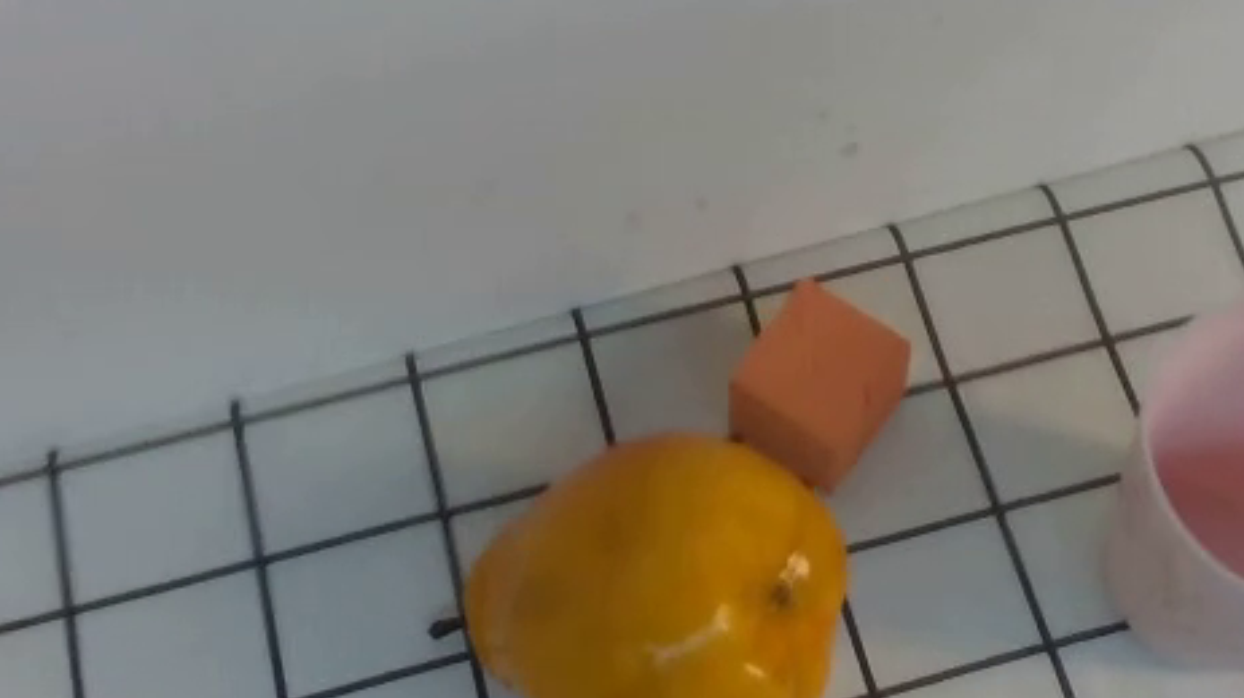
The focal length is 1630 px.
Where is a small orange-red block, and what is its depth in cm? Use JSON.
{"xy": [820, 379], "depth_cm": 45.2}
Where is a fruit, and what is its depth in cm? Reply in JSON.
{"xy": [659, 602], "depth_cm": 37.6}
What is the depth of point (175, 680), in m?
0.446
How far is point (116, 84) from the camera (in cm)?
32.8
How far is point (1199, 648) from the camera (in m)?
0.433
